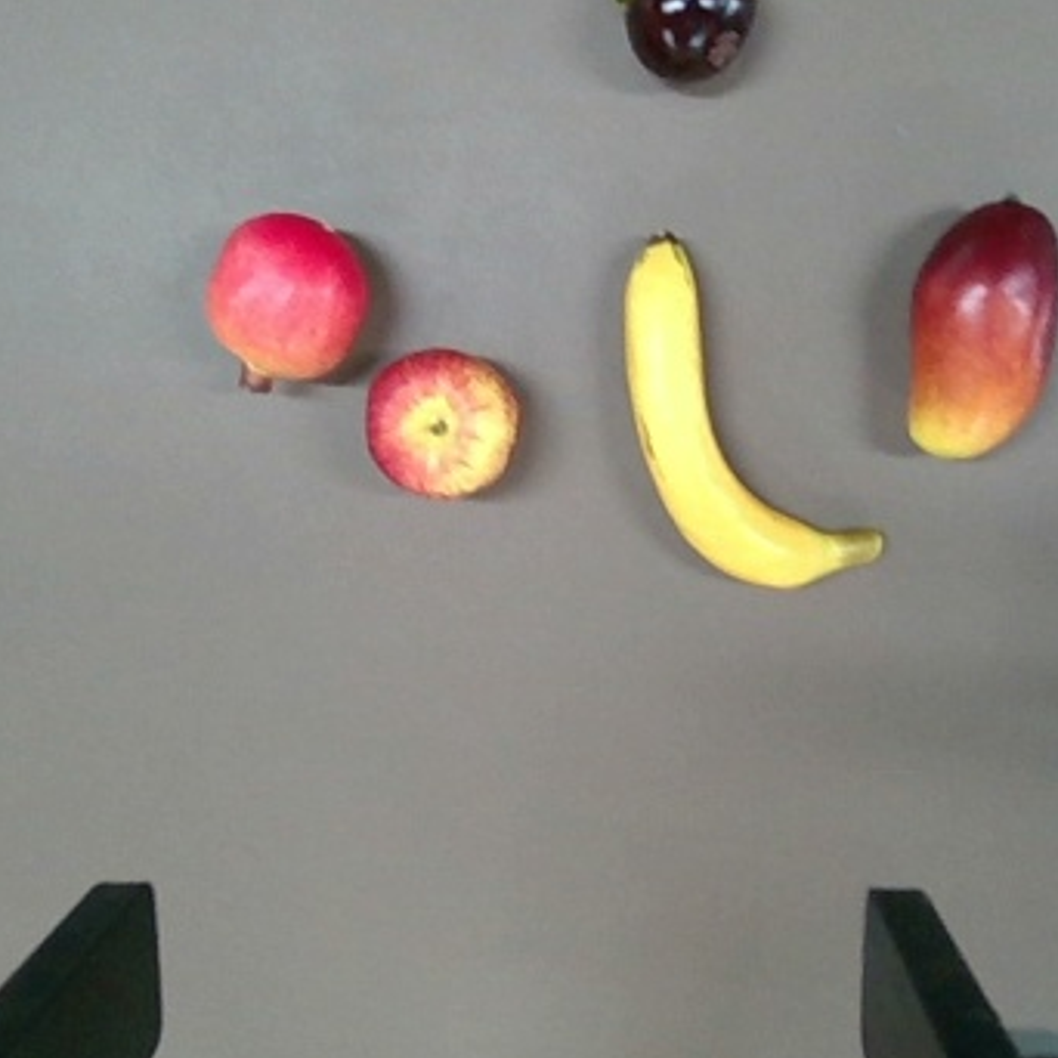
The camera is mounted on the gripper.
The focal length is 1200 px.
- the elongated fruit seen at (991,276) tip-to-tip length: 4.6 in
- distance from camera to the banana seen at (750,539): 23.0 in
- the elongated fruit seen at (991,276) width: 2.5 in
- the apple seen at (440,406) real width: 2.8 in
- distance camera to the apple seen at (440,406): 22.0 in
